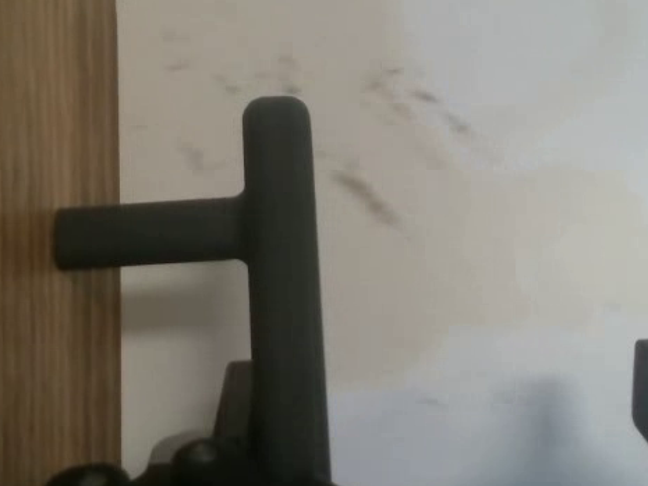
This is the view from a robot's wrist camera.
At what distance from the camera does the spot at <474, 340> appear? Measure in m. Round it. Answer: 0.24 metres.
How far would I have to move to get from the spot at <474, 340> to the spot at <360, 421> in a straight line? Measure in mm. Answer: 39 millimetres.
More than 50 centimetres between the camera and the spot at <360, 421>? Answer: No.
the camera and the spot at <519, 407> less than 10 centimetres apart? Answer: No.
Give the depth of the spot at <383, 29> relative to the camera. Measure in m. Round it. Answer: 0.26 metres.
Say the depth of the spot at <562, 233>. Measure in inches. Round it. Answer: 10 inches.
